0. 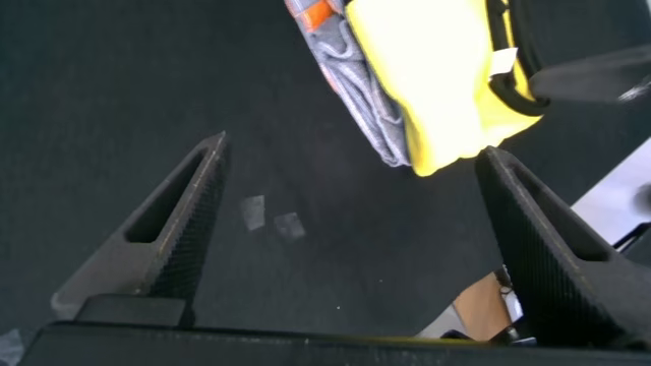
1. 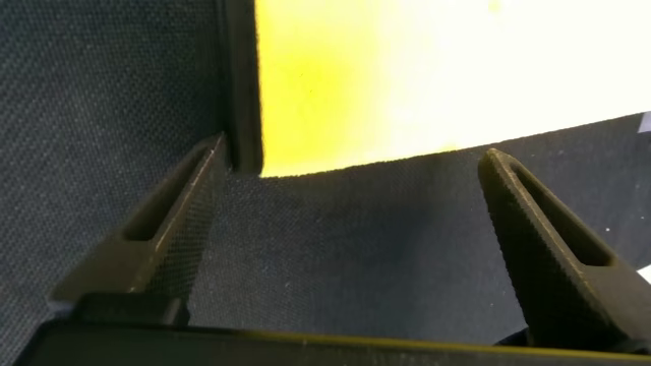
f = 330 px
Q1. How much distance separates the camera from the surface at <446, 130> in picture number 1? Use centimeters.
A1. 15.1 cm

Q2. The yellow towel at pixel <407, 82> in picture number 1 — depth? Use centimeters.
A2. 13.4 cm

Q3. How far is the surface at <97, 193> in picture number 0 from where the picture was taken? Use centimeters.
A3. 25.2 cm

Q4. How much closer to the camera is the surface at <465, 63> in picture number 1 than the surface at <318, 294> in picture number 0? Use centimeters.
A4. 16.9 cm

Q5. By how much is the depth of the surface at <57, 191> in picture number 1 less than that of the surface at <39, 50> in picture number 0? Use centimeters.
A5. 14.1 cm

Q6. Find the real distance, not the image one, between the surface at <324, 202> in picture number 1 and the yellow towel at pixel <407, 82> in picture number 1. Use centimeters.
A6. 6.2 cm

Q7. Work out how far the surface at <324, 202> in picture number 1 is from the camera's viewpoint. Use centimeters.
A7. 14.6 cm

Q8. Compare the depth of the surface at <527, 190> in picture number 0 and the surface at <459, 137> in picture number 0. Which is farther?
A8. The surface at <459, 137> in picture number 0

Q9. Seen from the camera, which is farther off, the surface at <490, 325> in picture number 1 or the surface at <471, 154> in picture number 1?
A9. The surface at <490, 325> in picture number 1

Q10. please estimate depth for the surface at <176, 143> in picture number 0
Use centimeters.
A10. 27.0 cm

